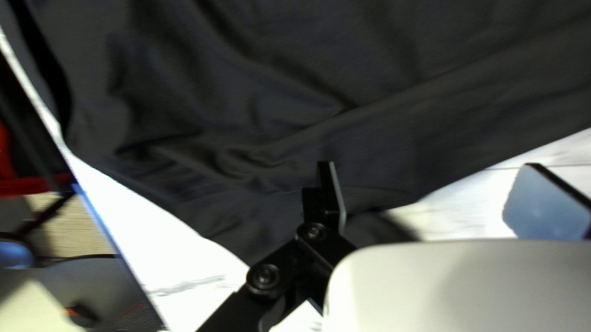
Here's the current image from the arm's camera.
Is the spot at pixel [223, 198] or the shirt at [276, 92] the nearer one?
Options: the spot at pixel [223, 198] | the shirt at [276, 92]
the shirt at [276, 92]
Is the spot at pixel [78, 221] or the spot at pixel [274, 236] the nearer one?
Options: the spot at pixel [274, 236] | the spot at pixel [78, 221]
the spot at pixel [274, 236]
Is the spot at pixel [448, 196] or the spot at pixel [329, 283] the nearer one?
Options: the spot at pixel [448, 196] | the spot at pixel [329, 283]
the spot at pixel [329, 283]
